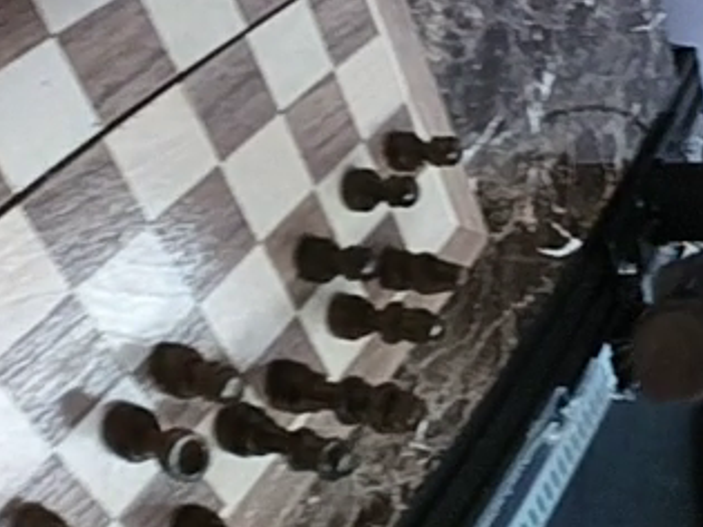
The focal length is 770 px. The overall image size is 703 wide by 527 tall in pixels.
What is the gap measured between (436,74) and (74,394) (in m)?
0.232

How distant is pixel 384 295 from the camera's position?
294 millimetres

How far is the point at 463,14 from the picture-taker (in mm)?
367

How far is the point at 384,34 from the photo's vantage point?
0.926ft

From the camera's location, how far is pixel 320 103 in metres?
0.258

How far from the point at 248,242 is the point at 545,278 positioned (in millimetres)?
258

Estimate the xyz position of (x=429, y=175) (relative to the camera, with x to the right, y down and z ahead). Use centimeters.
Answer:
(3.2, -3.6, 31.0)

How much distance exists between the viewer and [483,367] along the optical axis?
1.306ft

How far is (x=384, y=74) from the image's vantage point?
0.931ft

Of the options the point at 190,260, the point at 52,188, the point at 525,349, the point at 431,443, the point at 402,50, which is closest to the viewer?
the point at 52,188

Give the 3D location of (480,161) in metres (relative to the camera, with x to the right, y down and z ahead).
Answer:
(0.066, -0.052, 0.385)

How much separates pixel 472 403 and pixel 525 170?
0.133 metres

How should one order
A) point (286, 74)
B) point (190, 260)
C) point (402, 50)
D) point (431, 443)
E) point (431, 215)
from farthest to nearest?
point (431, 443)
point (431, 215)
point (402, 50)
point (286, 74)
point (190, 260)

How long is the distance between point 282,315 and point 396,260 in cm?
5.5

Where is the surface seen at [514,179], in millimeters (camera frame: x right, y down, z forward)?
(90, -46, 414)

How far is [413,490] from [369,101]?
188 millimetres

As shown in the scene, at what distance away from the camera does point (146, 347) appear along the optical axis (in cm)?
21.1

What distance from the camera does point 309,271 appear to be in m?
0.255

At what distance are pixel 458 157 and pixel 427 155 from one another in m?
0.012

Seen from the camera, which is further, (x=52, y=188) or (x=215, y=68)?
(x=215, y=68)

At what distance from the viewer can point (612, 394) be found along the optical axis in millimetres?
541

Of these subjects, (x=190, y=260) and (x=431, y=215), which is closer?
(x=190, y=260)

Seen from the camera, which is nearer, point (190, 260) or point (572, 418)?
point (190, 260)
